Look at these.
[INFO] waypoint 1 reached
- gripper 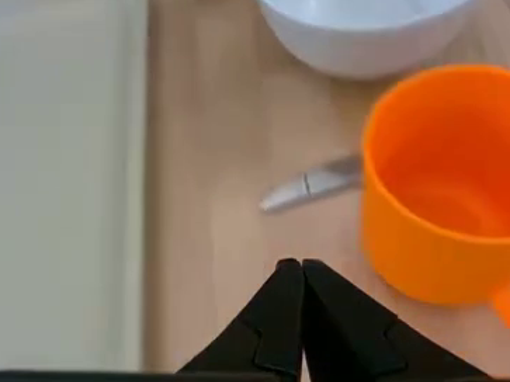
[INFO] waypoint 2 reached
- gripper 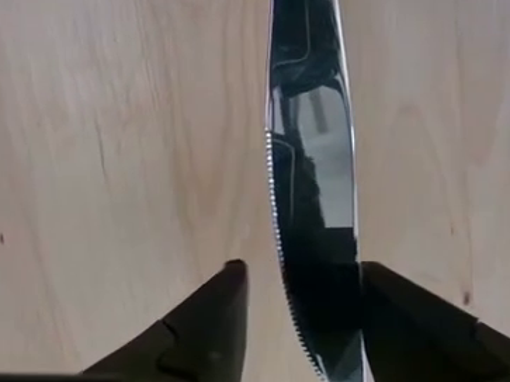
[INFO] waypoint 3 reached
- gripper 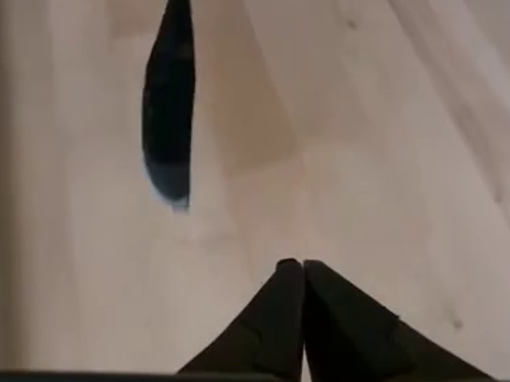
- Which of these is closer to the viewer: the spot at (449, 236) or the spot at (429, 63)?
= spot at (449, 236)
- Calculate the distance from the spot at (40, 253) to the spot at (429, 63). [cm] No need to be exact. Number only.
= 26
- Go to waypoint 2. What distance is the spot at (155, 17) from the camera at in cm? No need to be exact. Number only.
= 14
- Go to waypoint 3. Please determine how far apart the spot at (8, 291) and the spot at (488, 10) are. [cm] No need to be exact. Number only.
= 35
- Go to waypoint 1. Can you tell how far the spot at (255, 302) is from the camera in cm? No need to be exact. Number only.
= 8
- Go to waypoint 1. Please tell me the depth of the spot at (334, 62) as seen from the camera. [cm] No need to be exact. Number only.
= 28
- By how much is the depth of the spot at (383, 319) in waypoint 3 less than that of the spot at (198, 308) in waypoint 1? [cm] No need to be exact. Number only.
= 18
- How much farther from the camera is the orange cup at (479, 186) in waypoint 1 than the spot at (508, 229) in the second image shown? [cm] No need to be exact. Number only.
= 9
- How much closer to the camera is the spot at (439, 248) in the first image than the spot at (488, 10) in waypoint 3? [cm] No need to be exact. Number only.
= 14
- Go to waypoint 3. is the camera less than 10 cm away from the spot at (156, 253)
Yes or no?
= no
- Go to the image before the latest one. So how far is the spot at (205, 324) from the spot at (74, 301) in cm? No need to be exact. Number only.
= 9
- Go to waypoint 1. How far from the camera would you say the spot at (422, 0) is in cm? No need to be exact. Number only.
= 32
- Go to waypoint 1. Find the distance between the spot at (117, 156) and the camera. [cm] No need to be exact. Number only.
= 32
